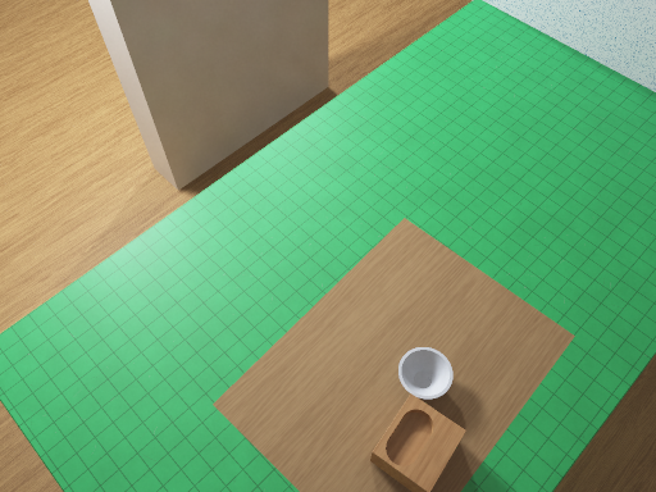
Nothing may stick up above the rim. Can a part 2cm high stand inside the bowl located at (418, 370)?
yes
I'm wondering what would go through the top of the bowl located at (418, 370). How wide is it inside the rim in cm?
approx. 7cm
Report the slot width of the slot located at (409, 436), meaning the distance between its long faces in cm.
approx. 5cm
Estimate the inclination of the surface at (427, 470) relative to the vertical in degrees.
approx. 90 deg
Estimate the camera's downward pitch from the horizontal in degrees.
approx. 57 deg
